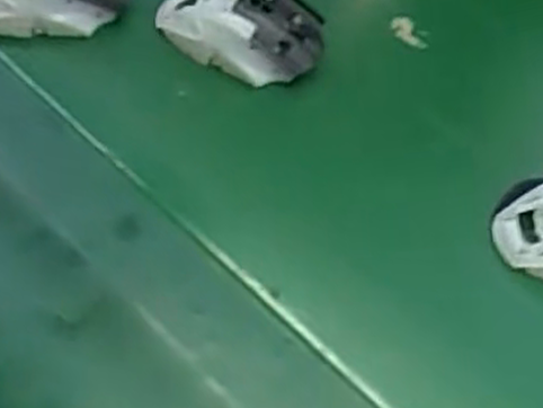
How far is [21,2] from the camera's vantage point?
569 millimetres

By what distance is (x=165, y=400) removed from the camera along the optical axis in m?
0.473

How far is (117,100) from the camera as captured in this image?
23.20 inches

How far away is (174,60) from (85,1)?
7.1cm

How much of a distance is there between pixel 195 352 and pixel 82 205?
0.117 meters

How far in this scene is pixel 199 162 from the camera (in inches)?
22.55

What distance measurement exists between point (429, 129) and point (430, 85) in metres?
0.036

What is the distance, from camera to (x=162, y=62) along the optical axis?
0.598 metres

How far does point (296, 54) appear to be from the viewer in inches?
22.92

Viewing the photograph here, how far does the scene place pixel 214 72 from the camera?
0.586 m

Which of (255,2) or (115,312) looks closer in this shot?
(115,312)

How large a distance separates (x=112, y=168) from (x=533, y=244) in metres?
0.254

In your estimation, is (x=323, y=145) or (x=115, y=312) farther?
(x=323, y=145)

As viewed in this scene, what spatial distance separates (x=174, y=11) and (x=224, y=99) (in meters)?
0.069

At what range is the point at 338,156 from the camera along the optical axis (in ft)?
1.876

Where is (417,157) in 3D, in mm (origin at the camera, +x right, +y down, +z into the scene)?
(93, -30, 562)

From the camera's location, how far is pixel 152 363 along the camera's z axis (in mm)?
481

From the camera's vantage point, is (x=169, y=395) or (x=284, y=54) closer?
(x=169, y=395)

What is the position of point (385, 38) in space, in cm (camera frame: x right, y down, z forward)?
(8.0, -11.5, 60.9)

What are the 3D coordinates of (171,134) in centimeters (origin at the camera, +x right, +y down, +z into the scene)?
(-6.6, -4.6, 57.8)

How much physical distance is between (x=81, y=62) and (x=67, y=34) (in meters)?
0.025
